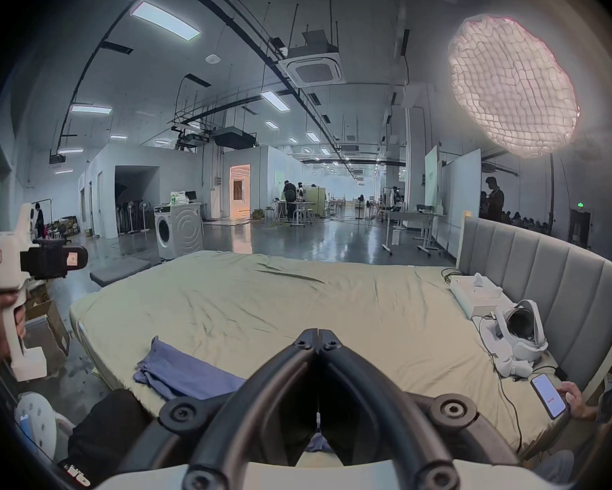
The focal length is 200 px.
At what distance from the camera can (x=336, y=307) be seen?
0.695 meters

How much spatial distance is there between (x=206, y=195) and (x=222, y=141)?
2116mm

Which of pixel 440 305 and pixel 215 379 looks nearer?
pixel 215 379

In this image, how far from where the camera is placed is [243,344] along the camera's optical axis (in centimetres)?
48.5

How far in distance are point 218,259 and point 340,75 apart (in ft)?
12.003

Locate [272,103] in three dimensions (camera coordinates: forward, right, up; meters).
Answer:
(4.098, -0.893, 3.561)

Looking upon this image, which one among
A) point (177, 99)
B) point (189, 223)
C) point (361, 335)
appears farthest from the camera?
point (177, 99)

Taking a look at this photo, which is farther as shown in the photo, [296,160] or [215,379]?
[296,160]

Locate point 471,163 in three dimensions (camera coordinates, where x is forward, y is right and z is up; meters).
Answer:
(2.038, 2.416, 1.229)

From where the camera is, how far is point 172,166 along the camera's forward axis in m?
5.755

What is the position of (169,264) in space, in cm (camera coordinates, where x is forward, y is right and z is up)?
(112.4, -92.5, -12.8)

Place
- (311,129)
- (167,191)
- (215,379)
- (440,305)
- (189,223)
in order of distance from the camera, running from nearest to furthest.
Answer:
(215,379) < (440,305) < (189,223) < (167,191) < (311,129)

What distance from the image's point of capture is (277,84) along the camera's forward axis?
3.838 meters

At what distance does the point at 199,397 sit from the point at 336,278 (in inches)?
30.79

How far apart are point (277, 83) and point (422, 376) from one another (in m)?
5.667

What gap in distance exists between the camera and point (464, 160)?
2.265m

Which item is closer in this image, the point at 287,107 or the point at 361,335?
the point at 361,335

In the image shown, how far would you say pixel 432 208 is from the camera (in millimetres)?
3272

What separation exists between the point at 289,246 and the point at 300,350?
3.652 meters

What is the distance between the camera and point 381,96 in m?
5.123

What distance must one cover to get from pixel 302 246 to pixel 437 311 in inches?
124.69

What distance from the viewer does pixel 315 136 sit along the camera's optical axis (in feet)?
22.125

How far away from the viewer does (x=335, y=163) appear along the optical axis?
6773 millimetres
